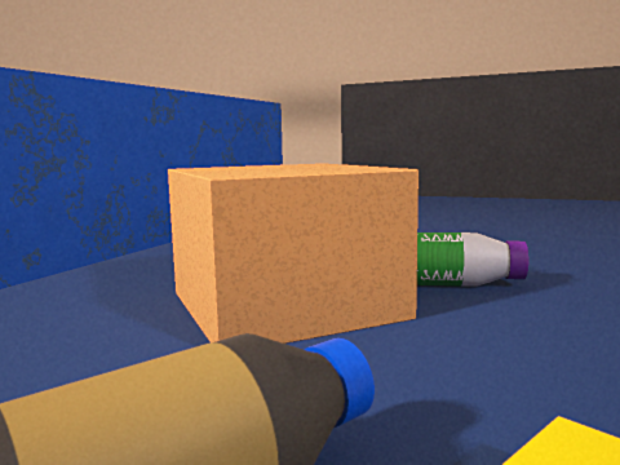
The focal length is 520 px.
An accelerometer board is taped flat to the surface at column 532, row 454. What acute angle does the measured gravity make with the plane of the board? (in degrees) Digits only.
90
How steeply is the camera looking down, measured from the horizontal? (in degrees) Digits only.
10
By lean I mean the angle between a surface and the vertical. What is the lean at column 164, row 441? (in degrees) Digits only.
39
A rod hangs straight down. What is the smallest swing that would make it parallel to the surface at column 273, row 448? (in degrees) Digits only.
10
